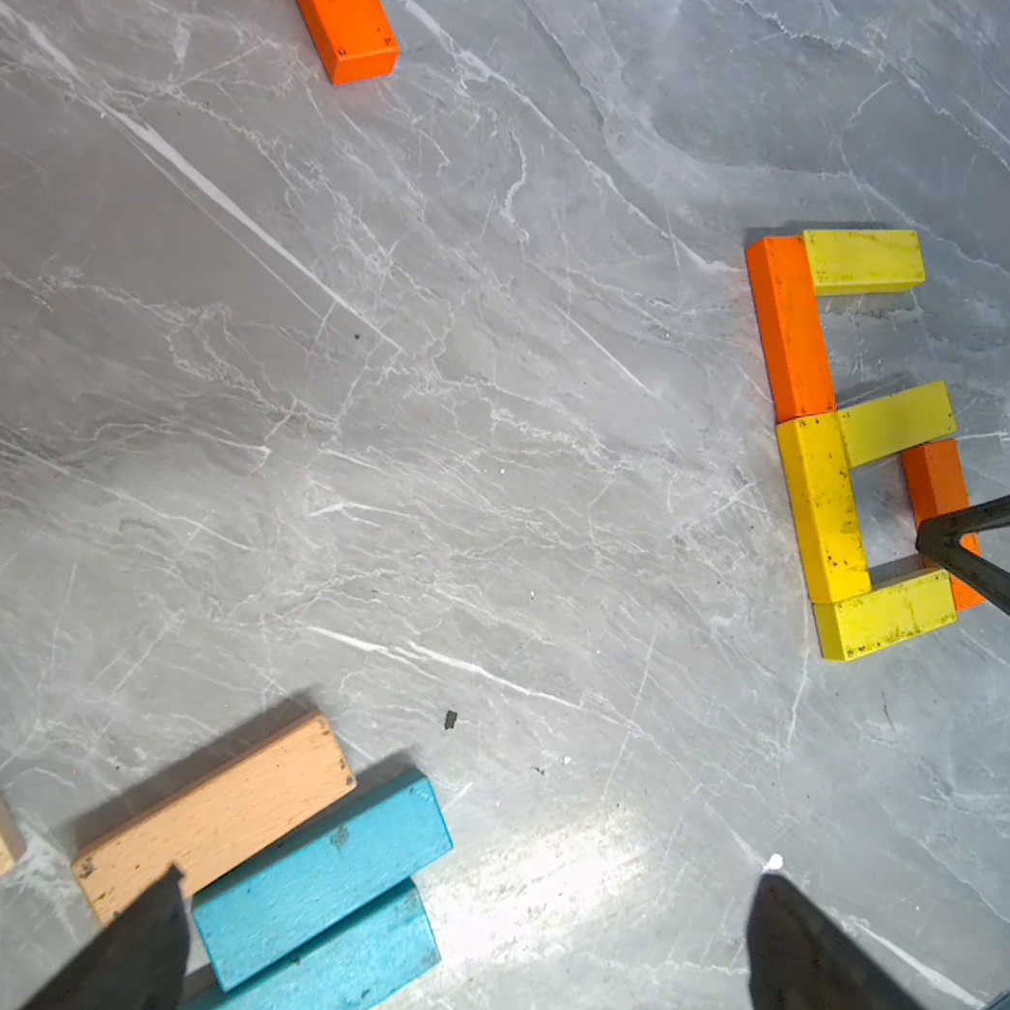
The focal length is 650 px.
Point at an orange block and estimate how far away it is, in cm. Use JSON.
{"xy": [778, 255], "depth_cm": 33.6}
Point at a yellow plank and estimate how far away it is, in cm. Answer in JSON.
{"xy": [817, 471], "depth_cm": 33.3}
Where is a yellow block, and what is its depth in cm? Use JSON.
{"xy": [855, 258], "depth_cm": 35.5}
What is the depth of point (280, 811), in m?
0.23
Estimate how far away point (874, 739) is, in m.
0.35
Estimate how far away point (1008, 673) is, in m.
0.40
